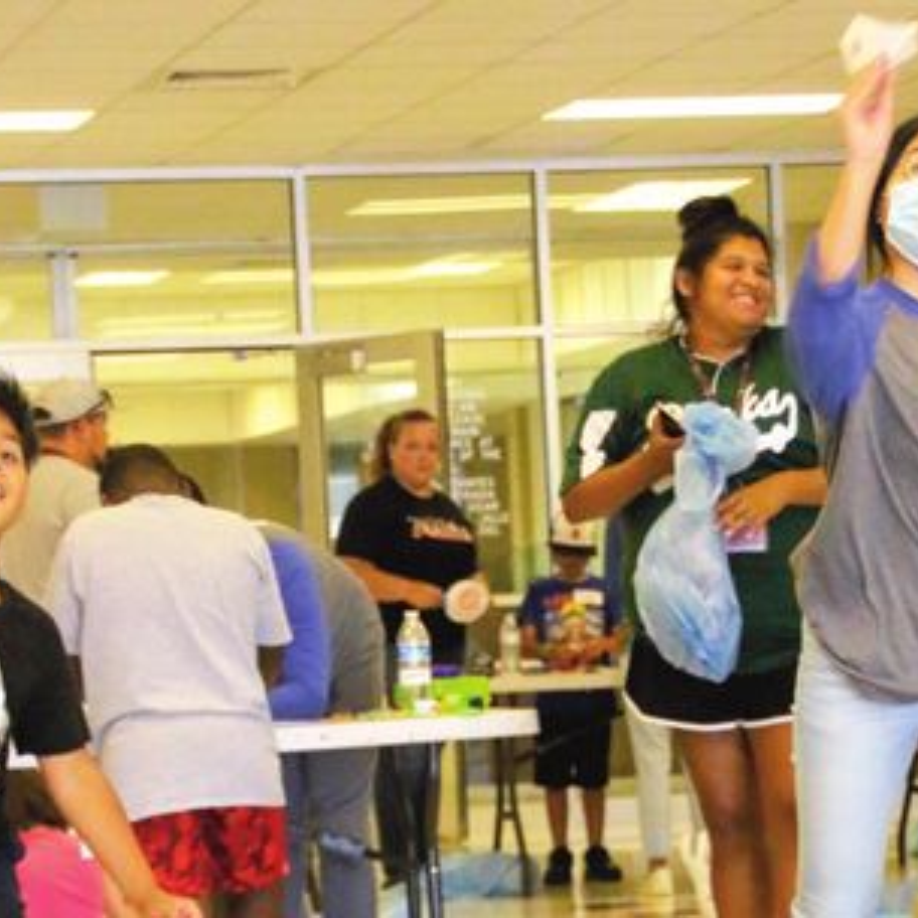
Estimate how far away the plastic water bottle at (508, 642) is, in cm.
1233.6
